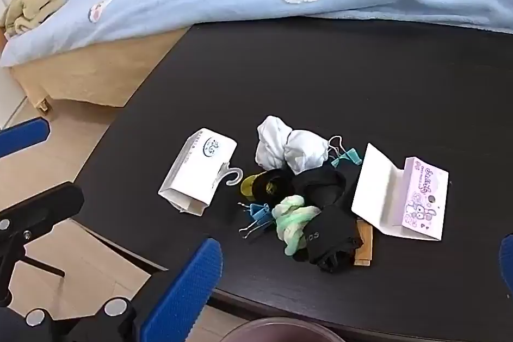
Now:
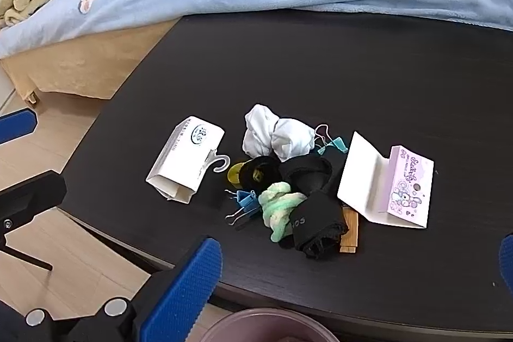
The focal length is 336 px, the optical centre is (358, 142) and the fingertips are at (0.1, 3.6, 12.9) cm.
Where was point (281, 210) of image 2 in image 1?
[295, 223]
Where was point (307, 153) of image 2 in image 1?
[320, 165]
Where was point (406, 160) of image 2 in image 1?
[420, 172]
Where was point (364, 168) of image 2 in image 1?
[378, 180]
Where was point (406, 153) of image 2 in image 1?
[421, 164]
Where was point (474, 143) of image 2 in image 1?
[488, 152]
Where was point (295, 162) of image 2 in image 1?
[309, 175]
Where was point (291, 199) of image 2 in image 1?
[305, 212]
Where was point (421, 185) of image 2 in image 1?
[436, 196]
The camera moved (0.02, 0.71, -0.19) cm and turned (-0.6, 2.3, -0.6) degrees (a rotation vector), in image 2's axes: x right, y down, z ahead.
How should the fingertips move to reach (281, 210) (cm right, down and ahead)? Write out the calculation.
Match in image 1: (295, 223)
Lens distortion: too large to triangulate
Depth ≈ 23.4 cm
Right of the camera ≈ -5.5 cm
Down from the camera ≈ 4.8 cm
Offset = (right, down, depth) − fingertips = (-5.5, 4.8, 23.4) − (0.1, 3.6, 12.9) = (-5.6, 1.2, 10.5) cm
If I closed now, would that point be between the fingertips? no
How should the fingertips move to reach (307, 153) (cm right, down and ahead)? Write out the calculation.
Match in image 1: (320, 165)
Lens distortion: small
Corrected for the turn = (320, 165) rotated by (0.6, -2.3, 0.6) degrees = (306, 161)
Parallax in y = 161 − 153 = 8 px, too small to triangulate
Depth ≈ 28.2 cm
Right of the camera = (x − centre x) × depth / focal length = (307 − 358) × 28.2 / 336 = -4.3 cm
Down from the camera = (y − centre y) × depth / focal length = (153 − 142) × 28.2 / 336 = 0.9 cm
Offset = (right, down, depth) − fingertips = (-4.3, 0.9, 28.2) − (0.1, 3.6, 12.9) = (-4.4, -2.7, 15.3) cm
If I closed now, would that point be between the fingertips? no
